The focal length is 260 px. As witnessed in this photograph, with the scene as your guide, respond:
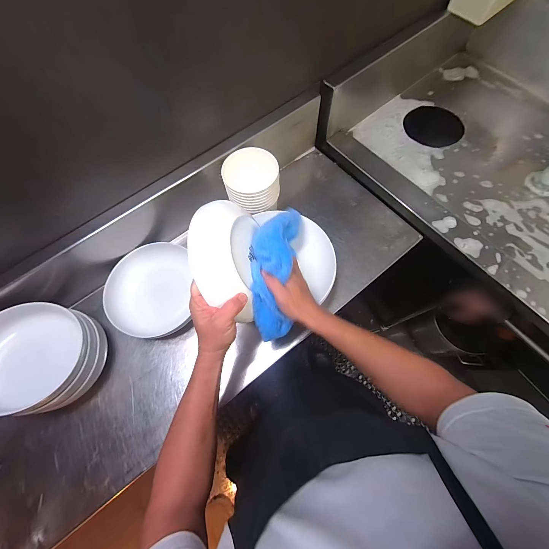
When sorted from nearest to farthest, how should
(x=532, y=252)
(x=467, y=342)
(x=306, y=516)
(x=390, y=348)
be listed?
(x=306, y=516) < (x=390, y=348) < (x=532, y=252) < (x=467, y=342)

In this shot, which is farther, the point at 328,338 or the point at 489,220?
the point at 489,220

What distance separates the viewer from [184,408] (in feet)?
1.266

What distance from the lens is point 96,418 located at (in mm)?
519

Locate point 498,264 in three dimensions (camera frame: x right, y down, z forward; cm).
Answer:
(52.6, -2.5, 60.3)

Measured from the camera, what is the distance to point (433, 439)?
0.274m

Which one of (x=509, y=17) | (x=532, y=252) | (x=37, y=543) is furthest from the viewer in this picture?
(x=509, y=17)

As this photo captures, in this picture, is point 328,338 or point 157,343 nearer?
point 328,338

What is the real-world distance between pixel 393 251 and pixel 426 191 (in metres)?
0.235

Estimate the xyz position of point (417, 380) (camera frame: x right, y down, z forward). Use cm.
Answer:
(20.6, 15.2, 36.9)

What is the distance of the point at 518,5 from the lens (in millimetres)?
754

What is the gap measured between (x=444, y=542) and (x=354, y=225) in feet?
1.871

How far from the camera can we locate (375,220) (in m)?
0.652

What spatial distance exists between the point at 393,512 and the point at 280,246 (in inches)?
13.42

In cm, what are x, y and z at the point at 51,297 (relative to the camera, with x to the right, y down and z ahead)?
(-49.4, 5.2, 56.7)

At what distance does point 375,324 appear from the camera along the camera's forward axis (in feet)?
4.471

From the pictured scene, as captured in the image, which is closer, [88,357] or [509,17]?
[88,357]

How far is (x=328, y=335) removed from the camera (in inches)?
16.87

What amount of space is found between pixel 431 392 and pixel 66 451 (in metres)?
0.664

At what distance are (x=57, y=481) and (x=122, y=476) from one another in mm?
120

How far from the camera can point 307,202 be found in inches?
27.13

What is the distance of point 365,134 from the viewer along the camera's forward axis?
790 mm

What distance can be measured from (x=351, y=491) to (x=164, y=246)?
0.568 metres
